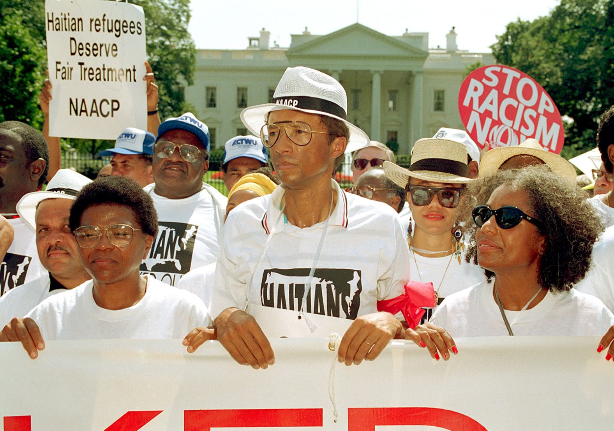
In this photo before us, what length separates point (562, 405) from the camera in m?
2.55

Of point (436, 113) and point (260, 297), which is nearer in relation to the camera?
point (260, 297)

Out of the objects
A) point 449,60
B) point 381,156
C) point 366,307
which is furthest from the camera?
point 449,60

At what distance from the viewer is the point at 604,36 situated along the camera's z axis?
104 ft

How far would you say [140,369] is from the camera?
8.51ft

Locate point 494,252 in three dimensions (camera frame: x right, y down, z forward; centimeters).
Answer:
(74, 15, 262)

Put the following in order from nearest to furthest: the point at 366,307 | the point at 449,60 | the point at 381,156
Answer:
the point at 366,307 → the point at 381,156 → the point at 449,60

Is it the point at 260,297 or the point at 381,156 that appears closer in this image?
the point at 260,297

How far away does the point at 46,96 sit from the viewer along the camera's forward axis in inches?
213

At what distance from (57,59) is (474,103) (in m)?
3.57

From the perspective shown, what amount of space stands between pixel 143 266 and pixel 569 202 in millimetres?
2608

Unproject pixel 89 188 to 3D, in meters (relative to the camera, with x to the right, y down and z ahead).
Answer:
(-0.97, -0.12, 2.96)

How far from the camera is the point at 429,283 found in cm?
279

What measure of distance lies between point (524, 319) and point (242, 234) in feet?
3.94

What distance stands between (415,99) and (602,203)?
59.7 m

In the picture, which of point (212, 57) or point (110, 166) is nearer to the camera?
point (110, 166)

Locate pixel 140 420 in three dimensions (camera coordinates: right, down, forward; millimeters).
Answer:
(-650, 799, 2584)

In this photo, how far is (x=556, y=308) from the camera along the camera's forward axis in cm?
262

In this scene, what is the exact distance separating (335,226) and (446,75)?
65.3 m

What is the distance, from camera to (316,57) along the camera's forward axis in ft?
203

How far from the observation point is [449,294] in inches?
134

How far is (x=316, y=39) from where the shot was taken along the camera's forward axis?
202ft

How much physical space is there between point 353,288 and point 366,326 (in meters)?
0.38
